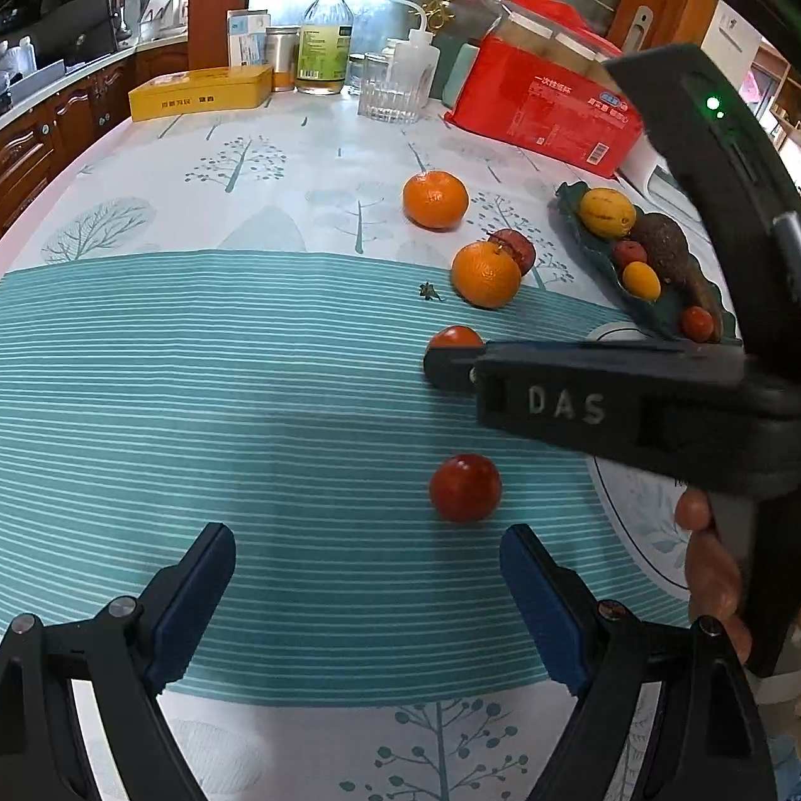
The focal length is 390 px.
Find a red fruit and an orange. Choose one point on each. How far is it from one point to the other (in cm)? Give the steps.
Red fruit: pixel (464, 489), depth ≈ 13.8 cm
Orange: pixel (436, 200), depth ≈ 22.1 cm
Gap across the image ≈ 17.2 cm
Depth gap = 22.1 − 13.8 = 8.3 cm
Straight-line distance = √(gap across the image² + depth gap²) = √(17.2² + 8.3²) = 19.1 cm
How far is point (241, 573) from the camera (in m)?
0.133
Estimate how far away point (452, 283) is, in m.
0.220
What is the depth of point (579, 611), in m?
0.069
